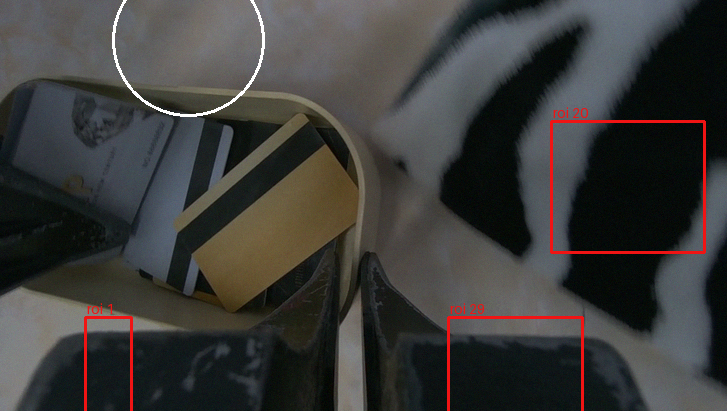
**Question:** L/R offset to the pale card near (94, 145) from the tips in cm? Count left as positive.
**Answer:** 11.4

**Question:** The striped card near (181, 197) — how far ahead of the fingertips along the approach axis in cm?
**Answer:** 4.0

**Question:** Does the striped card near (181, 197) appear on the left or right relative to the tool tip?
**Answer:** left

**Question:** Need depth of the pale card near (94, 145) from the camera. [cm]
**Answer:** 16.1

